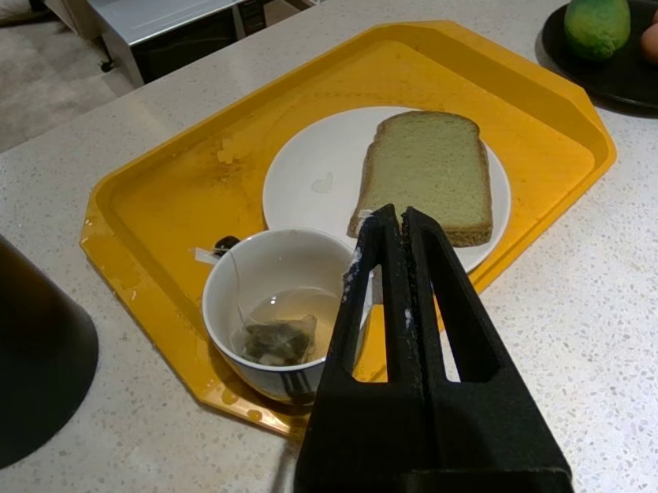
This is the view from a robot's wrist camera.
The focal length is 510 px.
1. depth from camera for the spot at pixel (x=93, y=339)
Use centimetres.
37.0
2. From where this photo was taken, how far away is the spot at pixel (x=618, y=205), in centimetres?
42.4
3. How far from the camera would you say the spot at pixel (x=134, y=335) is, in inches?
14.8
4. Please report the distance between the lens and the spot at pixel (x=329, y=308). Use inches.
13.1
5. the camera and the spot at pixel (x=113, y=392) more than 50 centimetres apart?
no
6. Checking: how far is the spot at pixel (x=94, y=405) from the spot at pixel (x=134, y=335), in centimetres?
5.3
